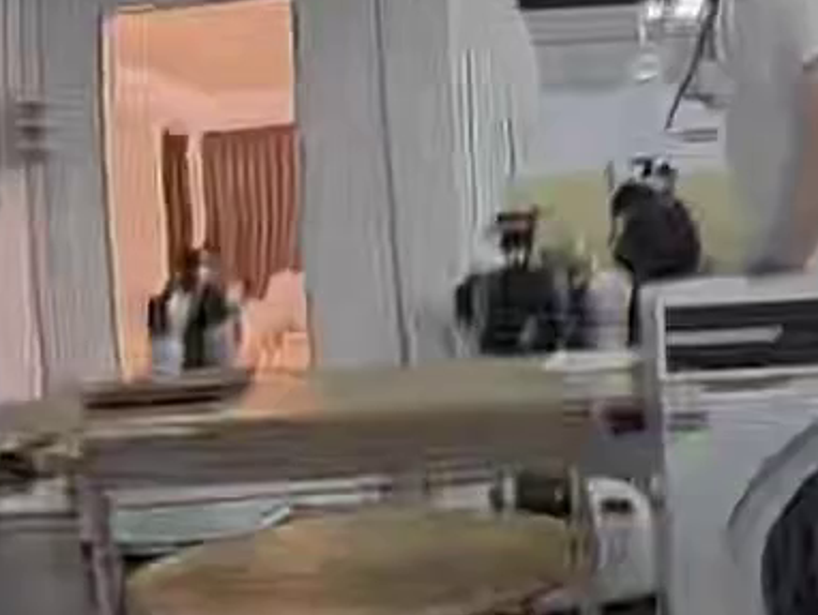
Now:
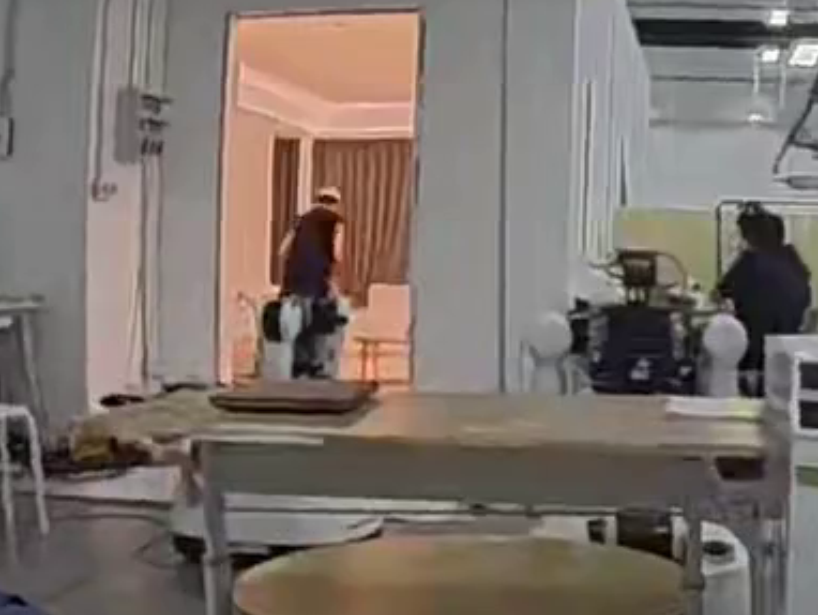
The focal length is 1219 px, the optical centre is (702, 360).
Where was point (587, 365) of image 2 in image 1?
[476, 332]
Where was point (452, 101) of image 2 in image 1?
[332, 83]
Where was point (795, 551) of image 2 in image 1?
[675, 498]
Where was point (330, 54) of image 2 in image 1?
[206, 45]
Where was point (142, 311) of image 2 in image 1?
[37, 321]
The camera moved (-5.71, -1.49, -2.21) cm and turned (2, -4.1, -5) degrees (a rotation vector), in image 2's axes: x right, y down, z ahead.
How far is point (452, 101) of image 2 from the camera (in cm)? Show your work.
Same point in image 1: (332, 83)
Lens distortion: too large to triangulate
Depth ≈ 637.2 cm
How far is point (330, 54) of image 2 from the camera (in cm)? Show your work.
Same point in image 1: (206, 45)
Lens distortion: too large to triangulate
Depth ≈ 668.6 cm
